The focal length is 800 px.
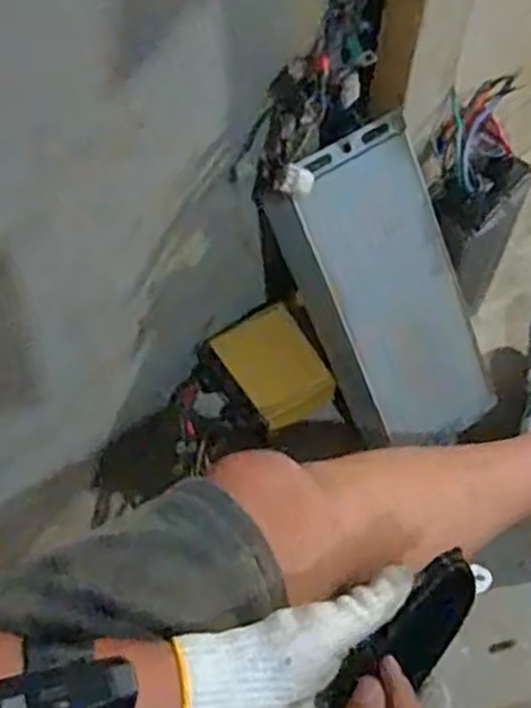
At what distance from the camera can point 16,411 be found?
660mm

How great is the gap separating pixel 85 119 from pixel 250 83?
0.600ft

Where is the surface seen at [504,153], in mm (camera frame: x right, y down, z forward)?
(238, -200, 795)

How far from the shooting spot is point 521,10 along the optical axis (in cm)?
83.8

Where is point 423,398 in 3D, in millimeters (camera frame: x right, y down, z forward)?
(164, 46, 828)

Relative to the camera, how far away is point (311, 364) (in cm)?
86.3

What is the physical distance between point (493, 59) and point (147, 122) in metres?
0.435

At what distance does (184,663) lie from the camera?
44.5 cm

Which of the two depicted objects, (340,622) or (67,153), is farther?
(67,153)

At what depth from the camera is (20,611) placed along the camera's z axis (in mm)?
469

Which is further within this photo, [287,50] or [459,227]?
[459,227]

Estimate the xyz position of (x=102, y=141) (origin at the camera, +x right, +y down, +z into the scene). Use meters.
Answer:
(-0.112, -0.146, 0.554)

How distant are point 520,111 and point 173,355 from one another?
1.843 feet

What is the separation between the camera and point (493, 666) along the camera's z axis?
0.780 meters

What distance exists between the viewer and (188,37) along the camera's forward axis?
0.555m

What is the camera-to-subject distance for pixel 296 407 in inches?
33.92

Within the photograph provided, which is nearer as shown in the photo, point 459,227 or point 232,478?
point 232,478

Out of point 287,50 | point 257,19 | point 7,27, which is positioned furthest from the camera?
point 287,50

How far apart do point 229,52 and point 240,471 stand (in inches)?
12.42

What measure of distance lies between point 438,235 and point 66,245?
36.6 cm

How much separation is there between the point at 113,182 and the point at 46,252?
0.071 m

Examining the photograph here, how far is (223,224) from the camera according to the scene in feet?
2.451

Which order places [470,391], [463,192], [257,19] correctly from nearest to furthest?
[257,19]
[463,192]
[470,391]
